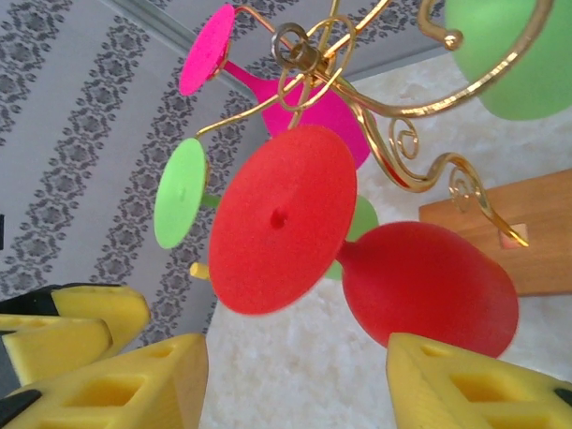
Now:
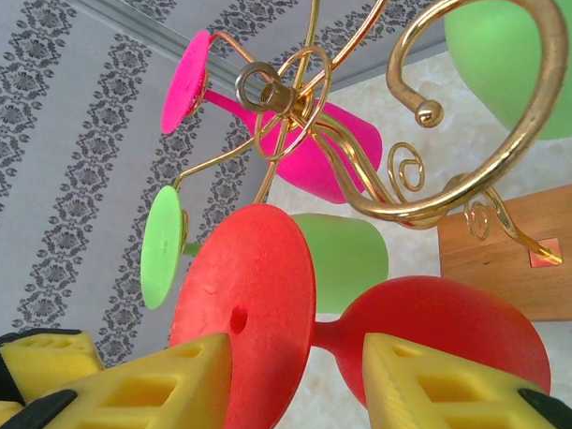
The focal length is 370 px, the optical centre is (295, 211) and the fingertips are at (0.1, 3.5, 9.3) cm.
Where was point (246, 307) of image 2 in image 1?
[287, 208]
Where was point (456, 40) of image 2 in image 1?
[454, 27]
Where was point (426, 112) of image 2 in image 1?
[452, 38]
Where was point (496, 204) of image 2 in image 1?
[476, 185]
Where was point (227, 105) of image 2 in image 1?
[242, 76]
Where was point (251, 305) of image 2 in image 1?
[292, 205]
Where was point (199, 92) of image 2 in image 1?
[222, 59]
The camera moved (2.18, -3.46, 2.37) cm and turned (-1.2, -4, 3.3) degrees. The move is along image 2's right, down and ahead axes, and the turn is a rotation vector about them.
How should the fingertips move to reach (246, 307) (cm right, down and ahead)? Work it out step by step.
Match in image 1: (287, 208)
Lens distortion: small
With the camera's turn undone = (287, 208) rotated by (1.2, 4, -3.3) degrees = (312, 200)
Disparity in y = 200 − 307 = -107 px
Pixels from centre = 200 − 211 = -11 px
Depth = (focal length × move down − pixels from centre × move ahead) / disparity = (370 × (-3.46) − (-11) × 2.37) / (-107) = (-1280.2 − (-26.07)) / (-107) = -1254.13 / (-107) = 11.7 cm
Right of the camera = (x − centre x) × depth / focal length = (246 − 295) × 11.7 / 370 = -1.5 cm
Down from the camera = (y − centre y) × depth / focal length = (307 − 211) × 11.7 / 370 = 3.0 cm
Offset = (right, down, depth) − fingertips = (-1.5, 3.0, 11.7) − (0.1, 3.5, 9.3) = (-1.6, -0.5, 2.4) cm
Between the fingers? no
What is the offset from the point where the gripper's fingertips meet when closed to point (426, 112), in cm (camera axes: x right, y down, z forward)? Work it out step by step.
Match in image 1: (452, 38)
Lens distortion: small
With the camera's turn undone = (452, 38) rotated by (1.2, 4, -3.3) degrees = (474, 13)
Disparity in y = 13 − 112 = -99 px
Pixels from centre = 13 − 211 = -198 px
Depth = (focal length × move down − pixels from centre × move ahead) / disparity = (370 × (-3.46) − (-198) × 2.37) / (-99) = (-1280.2 − (-469.26)) / (-99) = -810.94 / (-99) = 8.2 cm
Right of the camera = (x − centre x) × depth / focal length = (426 − 295) × 8.2 / 370 = 2.9 cm
Down from the camera = (y − centre y) × depth / focal length = (112 − 211) × 8.2 / 370 = -2.2 cm
Offset = (right, down, depth) − fingertips = (2.9, -2.2, 8.2) − (0.1, 3.5, 9.3) = (2.8, -5.7, -1.1) cm
Between the fingers? no
